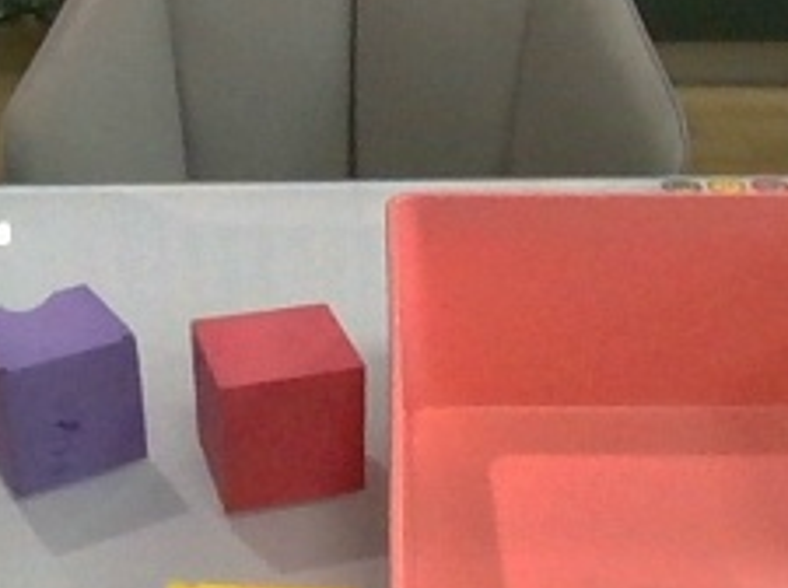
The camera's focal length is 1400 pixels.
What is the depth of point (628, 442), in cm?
60.5
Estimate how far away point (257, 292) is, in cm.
74.9
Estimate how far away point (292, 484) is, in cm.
56.7
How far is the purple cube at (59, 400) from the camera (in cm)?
58.9
